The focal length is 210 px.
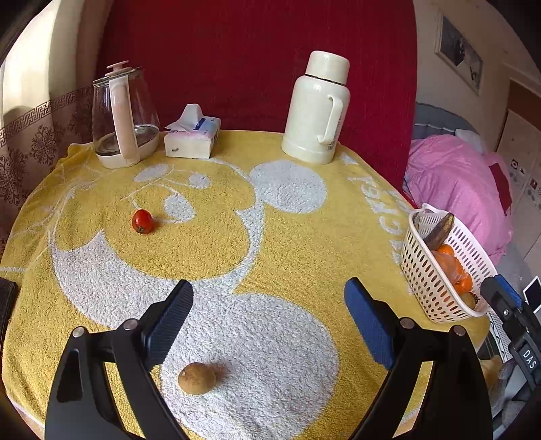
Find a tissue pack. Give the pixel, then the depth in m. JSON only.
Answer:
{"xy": [192, 135], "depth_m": 0.343}

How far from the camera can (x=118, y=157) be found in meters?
0.301

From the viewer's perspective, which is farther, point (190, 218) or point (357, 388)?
point (190, 218)

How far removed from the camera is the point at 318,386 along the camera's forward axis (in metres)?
0.131

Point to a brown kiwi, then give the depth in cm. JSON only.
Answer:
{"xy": [197, 379], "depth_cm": 11.0}

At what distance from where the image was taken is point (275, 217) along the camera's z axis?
0.914ft

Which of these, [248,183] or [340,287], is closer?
[340,287]

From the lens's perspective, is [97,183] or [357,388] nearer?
[357,388]

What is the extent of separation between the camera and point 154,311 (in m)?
0.076

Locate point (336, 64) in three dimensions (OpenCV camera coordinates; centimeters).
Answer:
(13.4, -31.1, 30.2)

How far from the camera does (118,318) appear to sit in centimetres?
14.2

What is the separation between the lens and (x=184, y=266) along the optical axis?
0.202 m

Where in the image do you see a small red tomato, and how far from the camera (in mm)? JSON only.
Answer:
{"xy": [142, 220], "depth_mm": 212}

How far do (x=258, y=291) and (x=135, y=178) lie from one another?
0.277 m

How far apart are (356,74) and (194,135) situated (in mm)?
939

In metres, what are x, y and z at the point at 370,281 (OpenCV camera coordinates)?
(0.122, 0.069, 0.221)

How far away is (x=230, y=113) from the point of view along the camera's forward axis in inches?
32.02

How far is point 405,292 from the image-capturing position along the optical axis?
21.1 cm

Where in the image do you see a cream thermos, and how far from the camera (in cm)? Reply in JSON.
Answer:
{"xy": [318, 107], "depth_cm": 35.1}

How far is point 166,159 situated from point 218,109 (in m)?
0.576

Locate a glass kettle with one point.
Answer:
(123, 119)

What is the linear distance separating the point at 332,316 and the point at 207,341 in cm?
12.0
